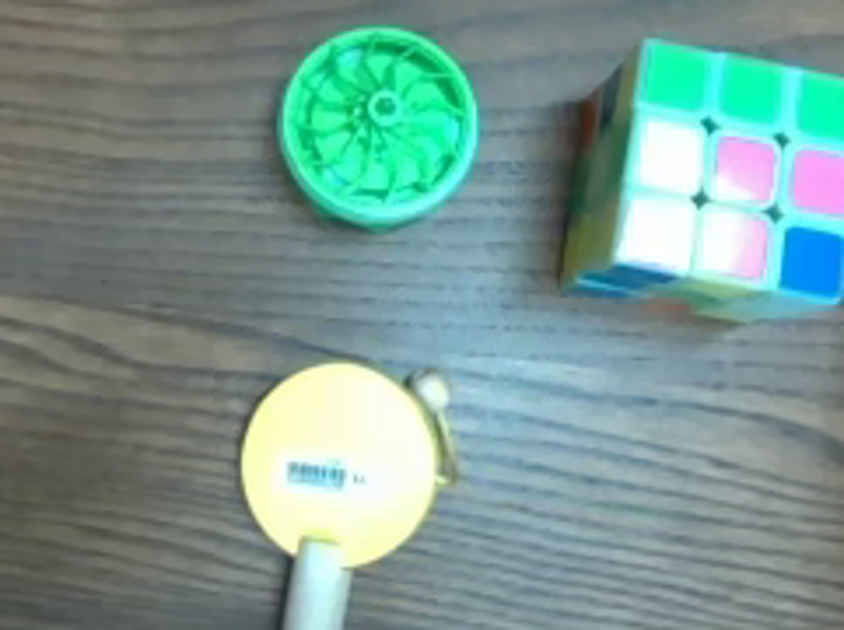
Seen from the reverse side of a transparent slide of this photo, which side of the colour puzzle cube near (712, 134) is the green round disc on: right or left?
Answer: right
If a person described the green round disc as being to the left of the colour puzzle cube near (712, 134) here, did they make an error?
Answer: no
